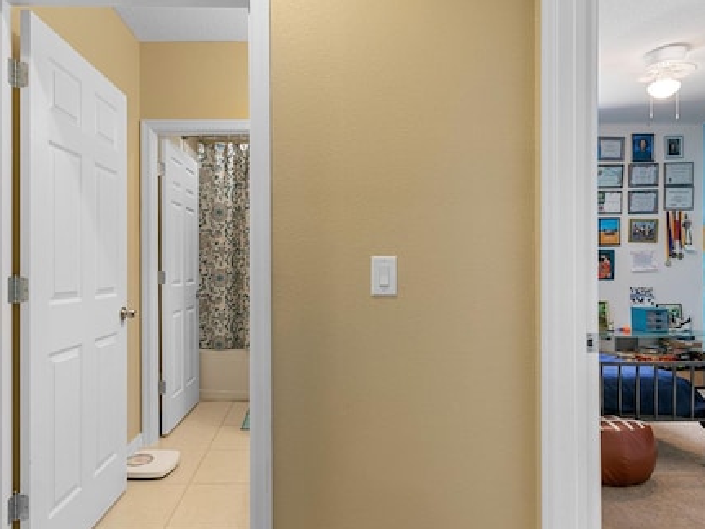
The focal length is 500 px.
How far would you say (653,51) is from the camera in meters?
3.70

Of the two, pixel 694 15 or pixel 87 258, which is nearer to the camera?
pixel 87 258

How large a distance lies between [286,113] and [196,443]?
95.9 inches

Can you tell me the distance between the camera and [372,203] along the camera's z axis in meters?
1.59

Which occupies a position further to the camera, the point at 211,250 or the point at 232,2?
the point at 211,250

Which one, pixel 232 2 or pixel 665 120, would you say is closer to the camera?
pixel 232 2

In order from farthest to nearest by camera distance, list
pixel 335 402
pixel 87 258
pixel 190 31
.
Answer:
1. pixel 190 31
2. pixel 87 258
3. pixel 335 402

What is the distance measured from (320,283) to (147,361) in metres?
2.04

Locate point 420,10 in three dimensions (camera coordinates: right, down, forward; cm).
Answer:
(20, -79, 160)

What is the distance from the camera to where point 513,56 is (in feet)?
5.35

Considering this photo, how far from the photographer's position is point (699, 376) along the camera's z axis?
447 centimetres

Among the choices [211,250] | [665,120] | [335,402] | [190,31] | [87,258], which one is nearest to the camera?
[335,402]

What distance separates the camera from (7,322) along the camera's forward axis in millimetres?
1522

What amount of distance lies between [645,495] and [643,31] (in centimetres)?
275

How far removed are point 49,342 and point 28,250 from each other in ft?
1.14

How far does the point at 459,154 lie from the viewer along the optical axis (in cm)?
162

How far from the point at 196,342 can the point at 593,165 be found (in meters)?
3.43

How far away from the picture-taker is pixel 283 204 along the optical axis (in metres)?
1.55

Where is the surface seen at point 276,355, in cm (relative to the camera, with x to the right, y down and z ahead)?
(-24, 28, 155)

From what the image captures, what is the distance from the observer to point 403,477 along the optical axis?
5.22 ft

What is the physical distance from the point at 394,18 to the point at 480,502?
60.0 inches

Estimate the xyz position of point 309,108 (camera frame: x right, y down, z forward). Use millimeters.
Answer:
(-140, -484, 1562)

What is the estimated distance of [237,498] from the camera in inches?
95.3
